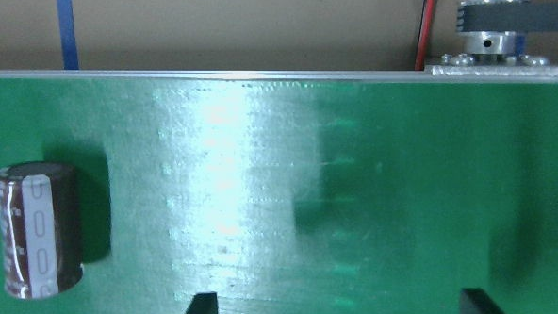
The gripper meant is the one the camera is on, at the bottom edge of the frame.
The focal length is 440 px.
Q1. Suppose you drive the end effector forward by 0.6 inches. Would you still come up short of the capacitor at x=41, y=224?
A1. yes

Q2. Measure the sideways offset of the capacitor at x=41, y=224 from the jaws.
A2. Roughly 12.3 centimetres left.

